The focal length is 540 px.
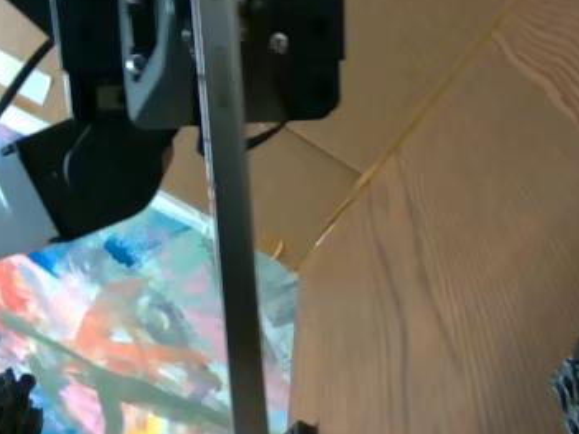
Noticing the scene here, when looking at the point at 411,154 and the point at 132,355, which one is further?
the point at 132,355

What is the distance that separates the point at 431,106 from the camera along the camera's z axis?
0.74 meters

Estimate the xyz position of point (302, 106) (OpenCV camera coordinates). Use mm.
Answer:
(5, -40, 193)

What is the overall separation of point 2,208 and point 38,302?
33.70 inches

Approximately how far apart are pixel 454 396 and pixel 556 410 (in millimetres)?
343

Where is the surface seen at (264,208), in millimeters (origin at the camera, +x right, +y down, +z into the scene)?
(-40, -14, 858)

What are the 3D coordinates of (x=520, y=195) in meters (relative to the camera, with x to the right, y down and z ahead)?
(0.195, -0.018, 0.457)

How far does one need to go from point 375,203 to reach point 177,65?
24.24 inches

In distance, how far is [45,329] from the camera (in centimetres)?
106.2

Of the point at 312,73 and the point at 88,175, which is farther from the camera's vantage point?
the point at 88,175

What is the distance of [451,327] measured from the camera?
0.45 m

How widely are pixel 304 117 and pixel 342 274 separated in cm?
54.0

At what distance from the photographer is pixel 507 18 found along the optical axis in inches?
26.02

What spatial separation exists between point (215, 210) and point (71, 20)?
0.12 m

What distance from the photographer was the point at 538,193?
438 mm

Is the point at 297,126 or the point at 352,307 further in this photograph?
the point at 297,126

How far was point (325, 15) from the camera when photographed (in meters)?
0.19

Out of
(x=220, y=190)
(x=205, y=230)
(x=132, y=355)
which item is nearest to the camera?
(x=220, y=190)

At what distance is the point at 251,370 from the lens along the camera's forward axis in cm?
11.4

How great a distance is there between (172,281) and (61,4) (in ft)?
2.71

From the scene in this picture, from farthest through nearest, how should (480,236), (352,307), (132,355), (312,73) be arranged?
(132,355), (352,307), (480,236), (312,73)

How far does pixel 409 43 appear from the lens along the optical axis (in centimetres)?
70.5

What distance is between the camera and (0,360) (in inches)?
44.15
